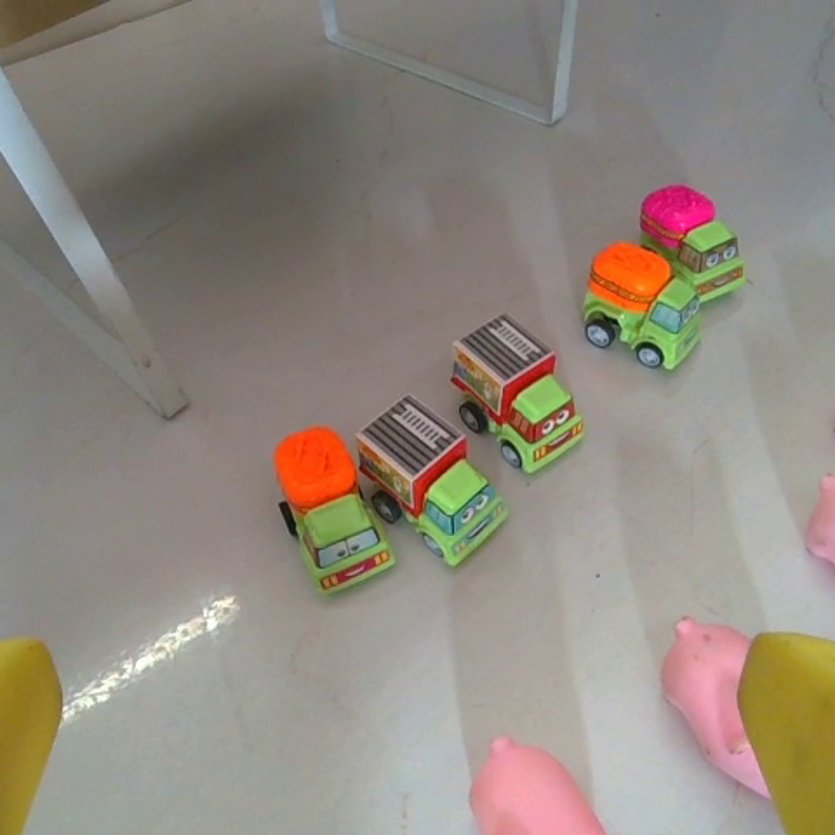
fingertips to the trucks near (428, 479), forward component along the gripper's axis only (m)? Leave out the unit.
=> 0.126
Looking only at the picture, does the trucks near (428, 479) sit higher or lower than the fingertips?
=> higher
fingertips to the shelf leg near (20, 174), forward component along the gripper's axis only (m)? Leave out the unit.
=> 0.145
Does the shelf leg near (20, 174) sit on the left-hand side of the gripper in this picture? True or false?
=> true
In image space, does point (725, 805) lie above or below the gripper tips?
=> below
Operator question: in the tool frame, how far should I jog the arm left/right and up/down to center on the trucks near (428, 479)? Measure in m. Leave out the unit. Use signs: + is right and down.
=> (+0.012, +0.044)
